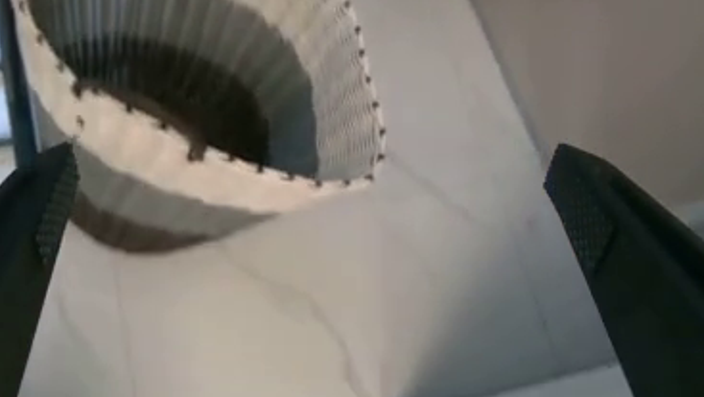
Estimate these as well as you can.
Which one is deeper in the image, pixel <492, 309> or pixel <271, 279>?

pixel <492, 309>

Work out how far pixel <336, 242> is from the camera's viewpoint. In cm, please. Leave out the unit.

114.5

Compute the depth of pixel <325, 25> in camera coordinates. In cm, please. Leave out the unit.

84.9

